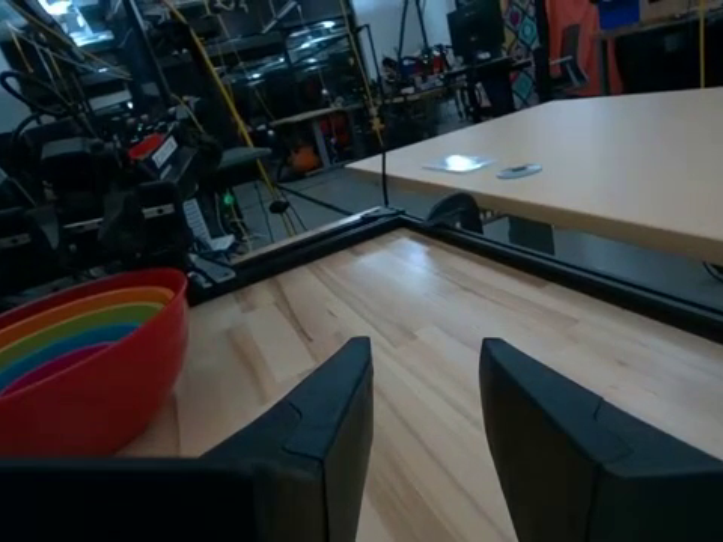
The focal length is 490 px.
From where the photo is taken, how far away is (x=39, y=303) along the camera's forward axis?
510 millimetres

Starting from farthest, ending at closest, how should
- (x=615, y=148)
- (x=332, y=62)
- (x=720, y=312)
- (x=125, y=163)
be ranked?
(x=332, y=62)
(x=615, y=148)
(x=125, y=163)
(x=720, y=312)

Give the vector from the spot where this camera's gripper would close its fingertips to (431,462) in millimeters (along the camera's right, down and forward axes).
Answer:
(32, 105, 203)

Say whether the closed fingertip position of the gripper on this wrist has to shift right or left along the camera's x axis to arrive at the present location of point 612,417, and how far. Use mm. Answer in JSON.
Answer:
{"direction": "right", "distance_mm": 22}

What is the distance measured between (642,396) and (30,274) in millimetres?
580

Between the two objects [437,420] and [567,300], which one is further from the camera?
[567,300]

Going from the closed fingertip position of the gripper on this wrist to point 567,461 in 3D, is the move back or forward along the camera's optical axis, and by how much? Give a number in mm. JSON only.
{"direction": "back", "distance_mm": 44}

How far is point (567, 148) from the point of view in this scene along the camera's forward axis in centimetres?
90.5

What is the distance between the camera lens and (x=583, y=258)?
526mm

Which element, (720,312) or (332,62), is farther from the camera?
(332,62)

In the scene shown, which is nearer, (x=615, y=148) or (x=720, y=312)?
(x=720, y=312)

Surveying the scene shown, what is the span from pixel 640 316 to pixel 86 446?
1.465ft

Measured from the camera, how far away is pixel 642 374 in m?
0.334

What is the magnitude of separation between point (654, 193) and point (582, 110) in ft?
2.692

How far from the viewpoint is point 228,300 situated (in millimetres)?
707

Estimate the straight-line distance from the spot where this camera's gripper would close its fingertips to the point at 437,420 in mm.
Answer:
258

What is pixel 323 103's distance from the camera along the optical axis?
4579 millimetres

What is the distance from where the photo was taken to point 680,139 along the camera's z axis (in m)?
0.751

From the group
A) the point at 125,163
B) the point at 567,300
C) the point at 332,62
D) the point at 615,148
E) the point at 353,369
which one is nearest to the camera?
the point at 353,369

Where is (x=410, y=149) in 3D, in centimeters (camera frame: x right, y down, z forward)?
(13.7, -33.7, 135.6)

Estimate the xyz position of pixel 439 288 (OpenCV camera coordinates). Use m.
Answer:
(0.089, 0.020, 0.558)

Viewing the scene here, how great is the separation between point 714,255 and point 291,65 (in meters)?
4.553

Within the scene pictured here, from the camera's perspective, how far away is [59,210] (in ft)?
1.731

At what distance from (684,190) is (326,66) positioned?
440.8 centimetres

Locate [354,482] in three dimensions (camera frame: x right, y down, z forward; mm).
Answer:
(-1, 36, 83)

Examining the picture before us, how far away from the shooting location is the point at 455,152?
1150mm

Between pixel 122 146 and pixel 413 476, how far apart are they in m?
0.478
